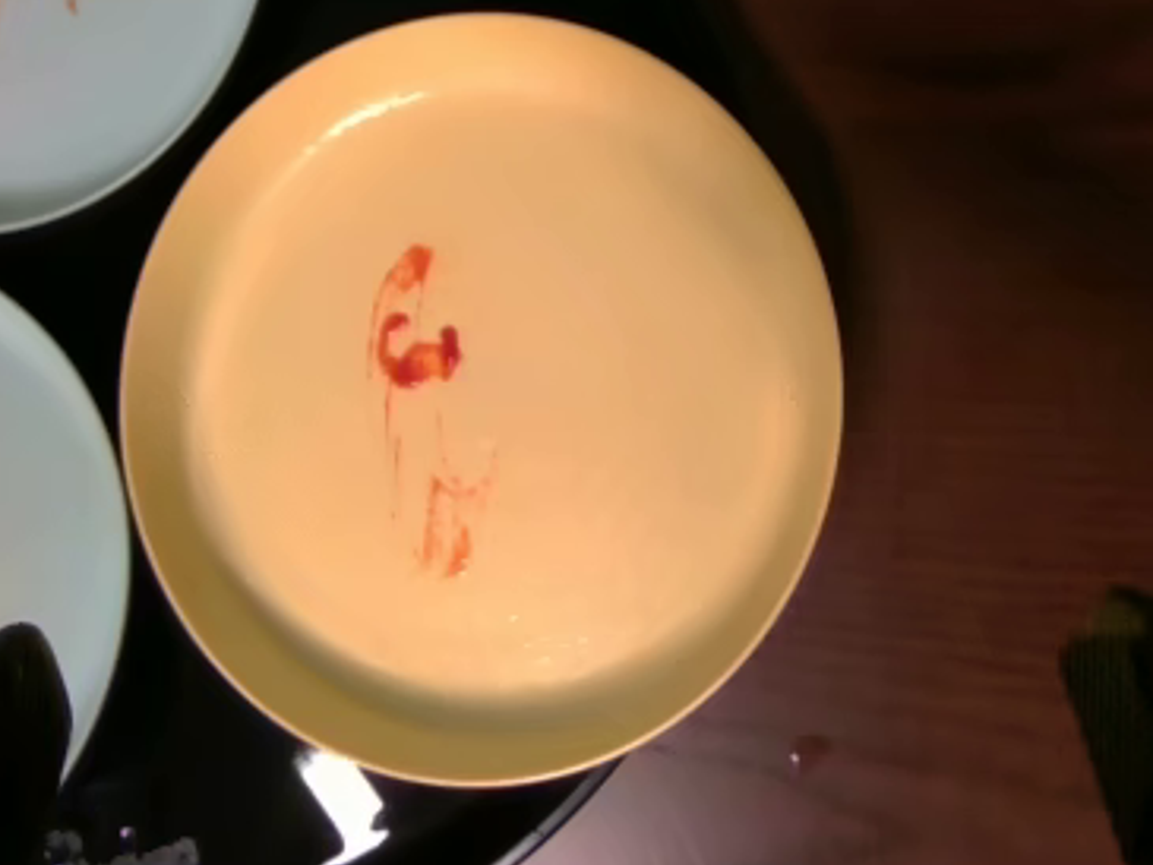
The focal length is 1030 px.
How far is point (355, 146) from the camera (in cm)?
27.2
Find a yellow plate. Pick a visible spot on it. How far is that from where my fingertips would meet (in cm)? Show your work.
Where the fingertips would meet: pixel (538, 690), depth ≈ 9.5 cm
Yellow plate: pixel (481, 377), depth ≈ 26.2 cm
Forward = object depth − fingertip depth = 26.2 − 9.5 = 16.7 cm
Right of the fingertips ≈ -1.5 cm
Down from the fingertips ≈ -1.9 cm
Total distance = √(forward² + right² + down²) = √(16.7² + (-1.5)² + (-1.9)²) = 16.9 cm
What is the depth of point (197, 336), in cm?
27.6
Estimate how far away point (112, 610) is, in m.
0.266
